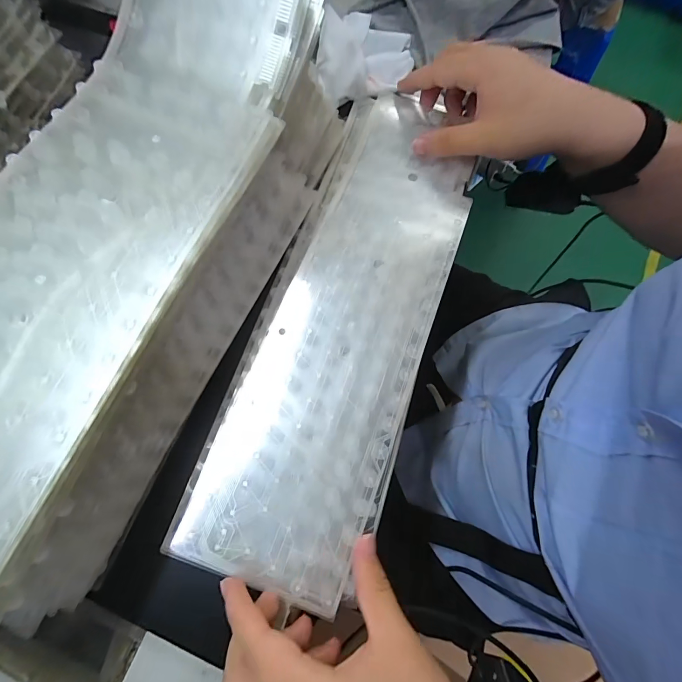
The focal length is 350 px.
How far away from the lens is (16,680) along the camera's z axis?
0.222 metres

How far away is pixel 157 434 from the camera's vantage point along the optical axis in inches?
8.94

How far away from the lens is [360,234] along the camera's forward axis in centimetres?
29.2

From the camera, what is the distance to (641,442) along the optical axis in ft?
0.689

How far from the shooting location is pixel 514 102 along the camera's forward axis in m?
0.266

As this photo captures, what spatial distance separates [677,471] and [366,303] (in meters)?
0.204

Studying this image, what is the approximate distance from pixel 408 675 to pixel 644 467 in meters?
0.173

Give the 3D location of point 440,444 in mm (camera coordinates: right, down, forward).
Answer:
(114, 118, 400)

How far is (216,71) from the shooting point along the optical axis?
0.212 metres

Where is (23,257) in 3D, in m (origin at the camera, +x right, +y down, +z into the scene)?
(-0.160, -0.042, 0.176)

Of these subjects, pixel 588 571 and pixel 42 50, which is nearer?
pixel 588 571

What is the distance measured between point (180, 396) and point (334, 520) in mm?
132

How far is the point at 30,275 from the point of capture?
0.568 feet

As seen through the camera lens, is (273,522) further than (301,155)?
No

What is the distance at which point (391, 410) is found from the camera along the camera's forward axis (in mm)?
246

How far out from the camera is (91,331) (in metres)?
0.166

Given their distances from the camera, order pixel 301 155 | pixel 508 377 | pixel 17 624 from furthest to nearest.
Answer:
pixel 508 377
pixel 301 155
pixel 17 624

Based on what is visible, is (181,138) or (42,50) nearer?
(181,138)

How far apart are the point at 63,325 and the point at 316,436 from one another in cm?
15.7

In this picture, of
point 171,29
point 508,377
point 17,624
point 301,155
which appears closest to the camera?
point 17,624

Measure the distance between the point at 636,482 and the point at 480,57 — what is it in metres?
0.315

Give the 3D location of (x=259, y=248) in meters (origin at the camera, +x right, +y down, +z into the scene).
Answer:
(-0.063, -0.071, 0.268)

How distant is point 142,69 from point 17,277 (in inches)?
5.74
